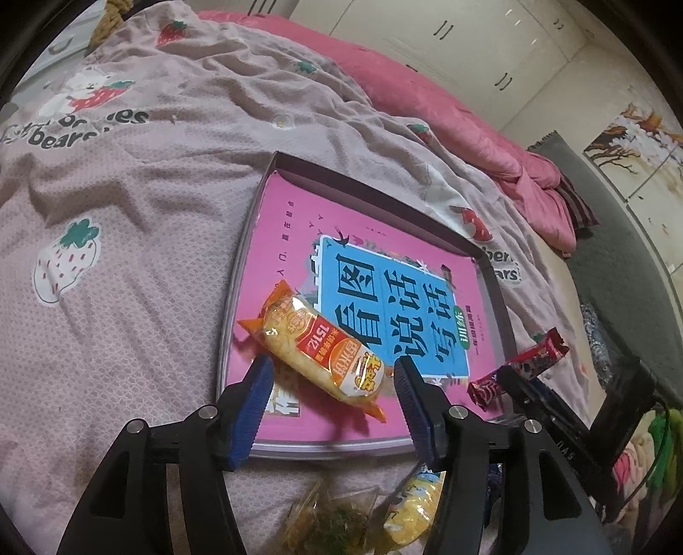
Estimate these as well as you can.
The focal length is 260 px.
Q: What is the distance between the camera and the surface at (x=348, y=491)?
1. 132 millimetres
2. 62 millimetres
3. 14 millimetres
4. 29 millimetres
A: 1
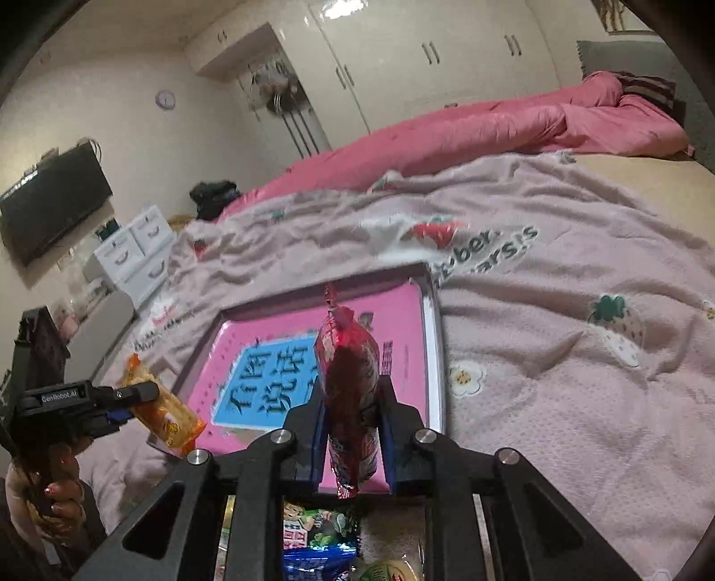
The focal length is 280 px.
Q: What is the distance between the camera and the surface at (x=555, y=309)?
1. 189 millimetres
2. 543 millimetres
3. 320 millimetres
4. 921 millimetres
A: 1
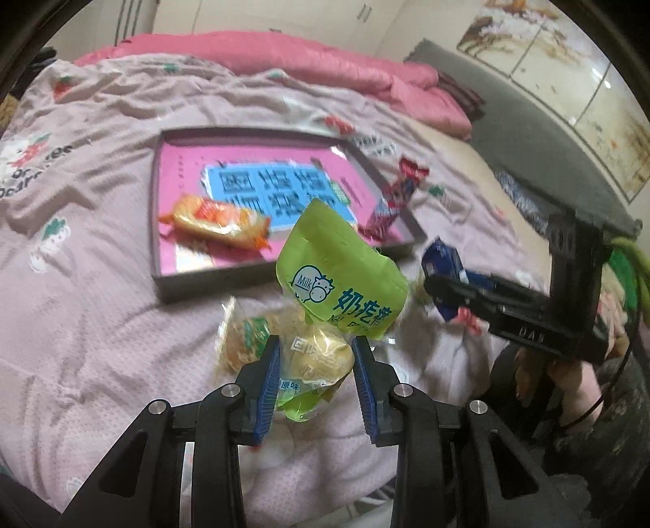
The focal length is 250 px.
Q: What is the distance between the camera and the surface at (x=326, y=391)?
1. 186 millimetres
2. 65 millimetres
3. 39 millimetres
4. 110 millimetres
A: 4
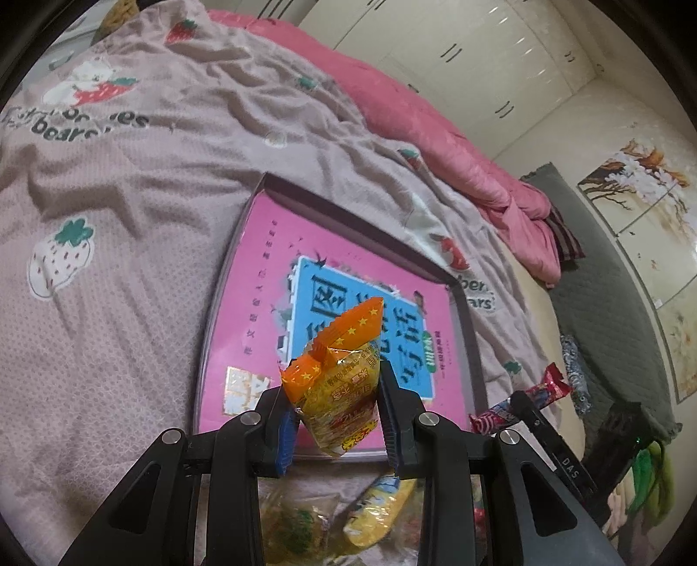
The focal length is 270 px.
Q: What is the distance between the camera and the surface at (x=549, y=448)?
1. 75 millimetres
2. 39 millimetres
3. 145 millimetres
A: 3
